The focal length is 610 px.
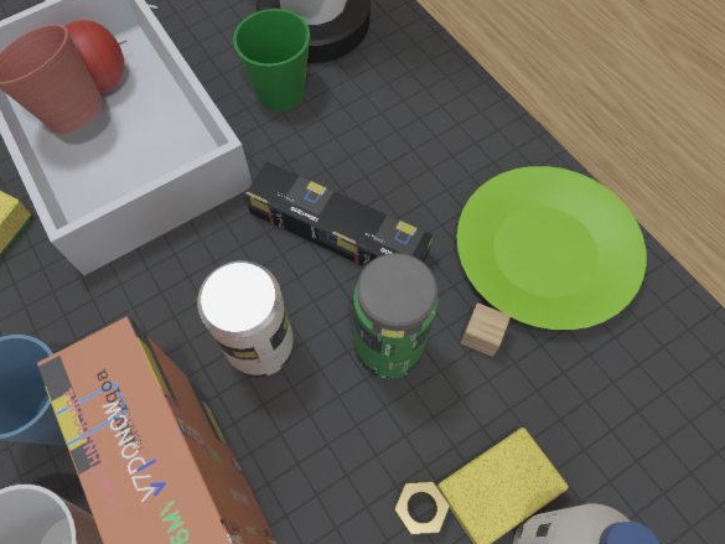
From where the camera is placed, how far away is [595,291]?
1.963ft

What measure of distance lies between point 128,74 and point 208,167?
0.23 meters

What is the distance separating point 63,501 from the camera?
0.43 metres

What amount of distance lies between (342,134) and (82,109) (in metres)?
0.28

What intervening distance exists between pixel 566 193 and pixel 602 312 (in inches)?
5.28

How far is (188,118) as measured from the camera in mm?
691

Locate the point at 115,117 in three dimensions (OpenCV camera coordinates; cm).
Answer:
(-28.8, -18.1, 69.1)

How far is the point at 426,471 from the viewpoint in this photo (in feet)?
1.75

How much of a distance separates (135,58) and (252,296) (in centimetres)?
42.7

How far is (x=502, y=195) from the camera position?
2.094ft

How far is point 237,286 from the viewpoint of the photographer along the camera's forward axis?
0.47 meters

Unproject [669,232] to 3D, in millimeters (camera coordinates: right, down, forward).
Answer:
(663, -86, 1365)

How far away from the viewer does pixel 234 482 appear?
1.462ft

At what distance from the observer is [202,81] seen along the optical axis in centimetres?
71.8
